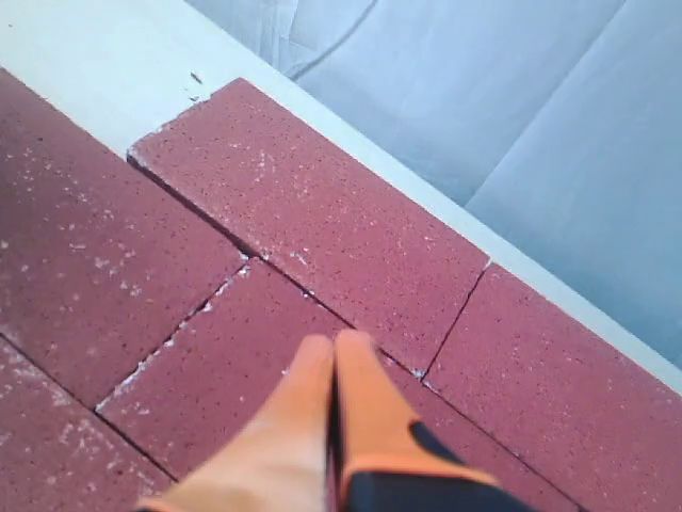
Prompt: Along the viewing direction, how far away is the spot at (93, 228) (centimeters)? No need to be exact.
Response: 30 cm.

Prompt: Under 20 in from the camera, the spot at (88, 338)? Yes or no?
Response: Yes.

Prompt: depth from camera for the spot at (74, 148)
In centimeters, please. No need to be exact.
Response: 33 cm.

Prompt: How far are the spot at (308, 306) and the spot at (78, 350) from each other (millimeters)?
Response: 123 mm.

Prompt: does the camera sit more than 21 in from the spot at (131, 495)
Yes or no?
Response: No.

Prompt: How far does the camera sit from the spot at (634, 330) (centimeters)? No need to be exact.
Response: 49 cm.

